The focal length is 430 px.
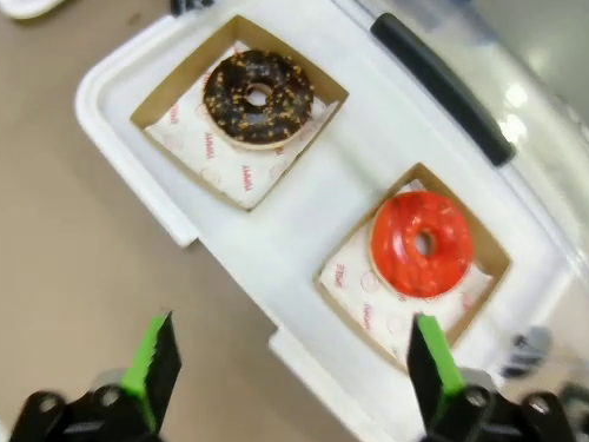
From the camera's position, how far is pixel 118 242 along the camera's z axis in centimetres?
34.1

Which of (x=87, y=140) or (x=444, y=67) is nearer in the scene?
(x=444, y=67)

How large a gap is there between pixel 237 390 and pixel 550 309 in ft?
1.018

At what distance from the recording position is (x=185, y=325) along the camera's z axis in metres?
0.338

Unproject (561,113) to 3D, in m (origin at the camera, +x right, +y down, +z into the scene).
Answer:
(0.167, -0.065, 0.223)

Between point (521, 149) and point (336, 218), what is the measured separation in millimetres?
194

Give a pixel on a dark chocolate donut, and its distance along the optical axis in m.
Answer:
(256, 97), 0.374 m

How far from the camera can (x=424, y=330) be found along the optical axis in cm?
12.3

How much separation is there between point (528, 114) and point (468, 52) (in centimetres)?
4.8

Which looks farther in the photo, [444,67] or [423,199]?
[423,199]

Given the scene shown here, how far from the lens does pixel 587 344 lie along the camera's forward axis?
0.389 meters

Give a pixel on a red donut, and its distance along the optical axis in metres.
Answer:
(422, 242), 0.354 metres

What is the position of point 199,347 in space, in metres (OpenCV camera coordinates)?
(-0.078, 0.105, 0.337)

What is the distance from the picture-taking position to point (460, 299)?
36.4 cm

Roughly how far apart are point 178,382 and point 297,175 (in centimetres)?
20.5

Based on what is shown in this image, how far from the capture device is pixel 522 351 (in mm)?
336

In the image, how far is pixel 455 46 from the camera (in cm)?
20.8

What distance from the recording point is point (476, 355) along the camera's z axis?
352mm
